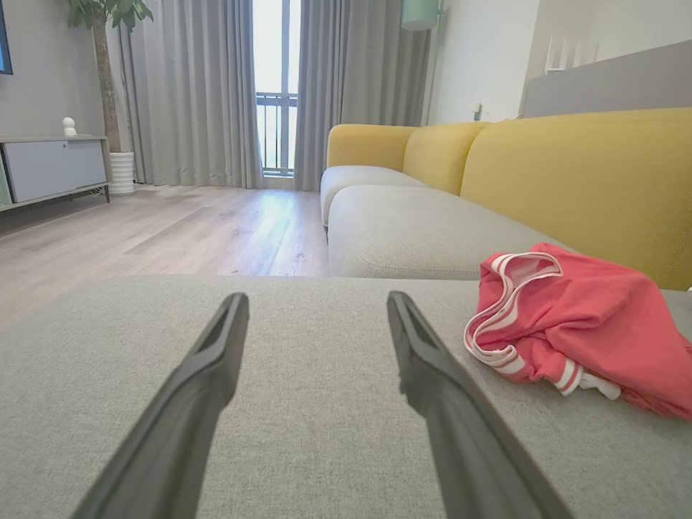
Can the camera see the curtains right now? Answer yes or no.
yes
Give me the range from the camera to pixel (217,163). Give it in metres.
3.69 m
